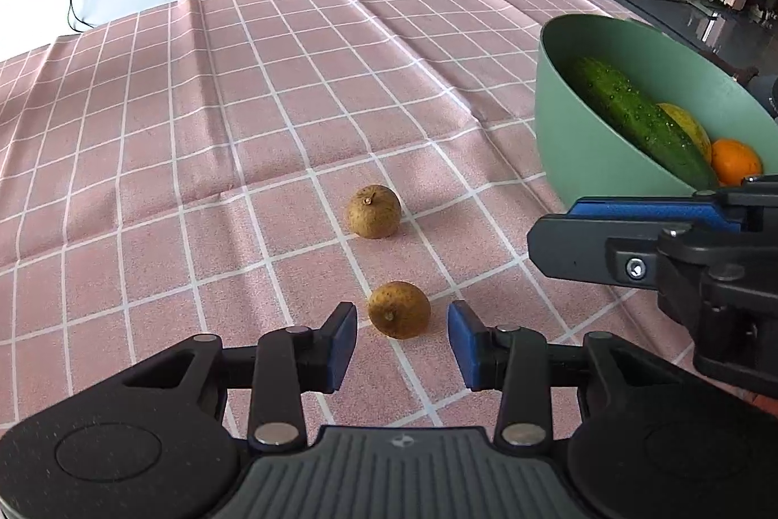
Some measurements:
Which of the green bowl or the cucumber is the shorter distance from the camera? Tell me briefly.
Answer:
The green bowl, I think.
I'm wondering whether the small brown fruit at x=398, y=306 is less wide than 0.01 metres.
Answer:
Nope.
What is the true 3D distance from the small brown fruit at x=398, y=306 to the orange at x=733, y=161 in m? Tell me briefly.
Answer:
Somewhere around 0.230 metres.
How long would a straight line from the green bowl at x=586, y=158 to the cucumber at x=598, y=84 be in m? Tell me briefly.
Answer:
Roughly 0.077 metres.
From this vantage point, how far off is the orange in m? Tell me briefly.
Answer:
About 0.208 metres.
